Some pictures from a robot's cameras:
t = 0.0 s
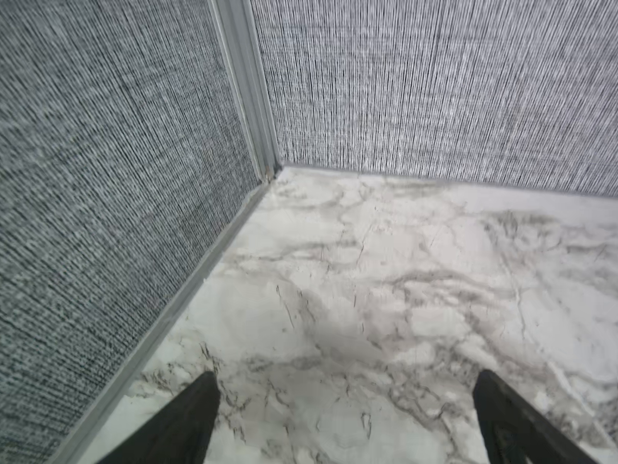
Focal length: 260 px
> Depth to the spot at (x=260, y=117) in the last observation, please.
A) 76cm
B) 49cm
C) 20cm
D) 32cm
B
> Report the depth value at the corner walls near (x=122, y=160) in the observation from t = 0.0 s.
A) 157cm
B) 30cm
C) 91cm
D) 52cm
B
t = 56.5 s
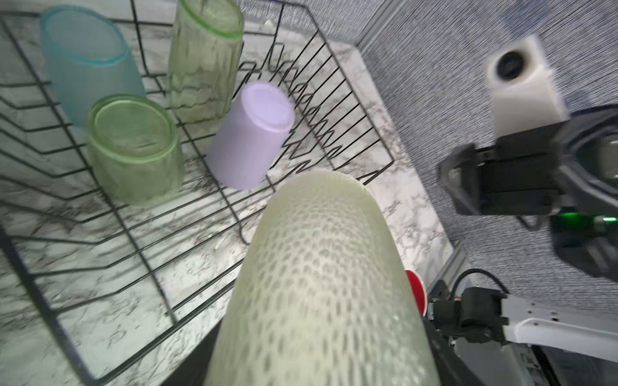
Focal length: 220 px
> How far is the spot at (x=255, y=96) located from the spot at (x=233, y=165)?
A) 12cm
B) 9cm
B
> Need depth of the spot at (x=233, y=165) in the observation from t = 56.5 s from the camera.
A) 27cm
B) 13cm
A
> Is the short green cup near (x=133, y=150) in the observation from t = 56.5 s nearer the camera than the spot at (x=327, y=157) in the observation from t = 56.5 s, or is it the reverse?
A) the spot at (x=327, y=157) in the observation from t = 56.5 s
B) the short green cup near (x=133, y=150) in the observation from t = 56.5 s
B
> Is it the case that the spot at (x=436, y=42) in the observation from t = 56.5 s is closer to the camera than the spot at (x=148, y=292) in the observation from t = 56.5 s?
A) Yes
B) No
B
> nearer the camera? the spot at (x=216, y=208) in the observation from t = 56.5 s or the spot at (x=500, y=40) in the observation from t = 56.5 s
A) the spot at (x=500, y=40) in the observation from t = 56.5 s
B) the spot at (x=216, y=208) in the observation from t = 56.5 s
B
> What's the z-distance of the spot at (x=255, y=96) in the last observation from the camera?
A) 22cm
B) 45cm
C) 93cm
A
